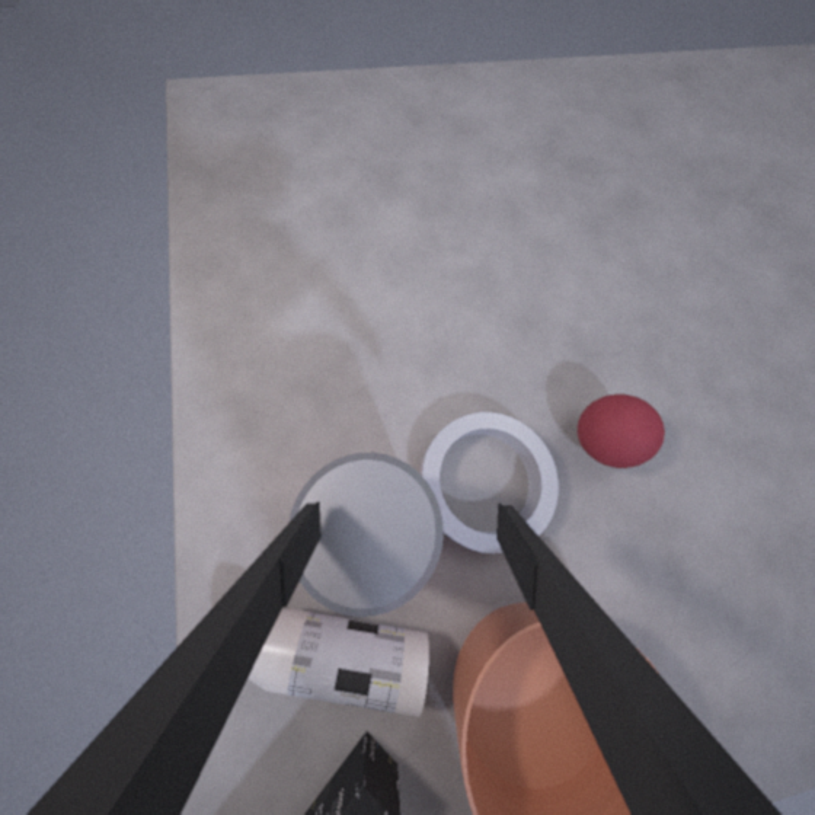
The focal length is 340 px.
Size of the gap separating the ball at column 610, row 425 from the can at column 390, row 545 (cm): 13
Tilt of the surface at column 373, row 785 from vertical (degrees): 1
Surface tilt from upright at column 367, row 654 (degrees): 58
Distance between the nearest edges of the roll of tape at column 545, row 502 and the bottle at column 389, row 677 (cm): 6
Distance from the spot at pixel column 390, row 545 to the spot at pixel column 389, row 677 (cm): 11
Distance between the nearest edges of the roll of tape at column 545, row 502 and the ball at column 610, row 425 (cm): 3
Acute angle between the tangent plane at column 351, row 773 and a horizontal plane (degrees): 90
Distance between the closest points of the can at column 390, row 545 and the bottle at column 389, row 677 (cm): 3
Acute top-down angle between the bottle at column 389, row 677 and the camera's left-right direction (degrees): 10
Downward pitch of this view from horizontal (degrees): 74
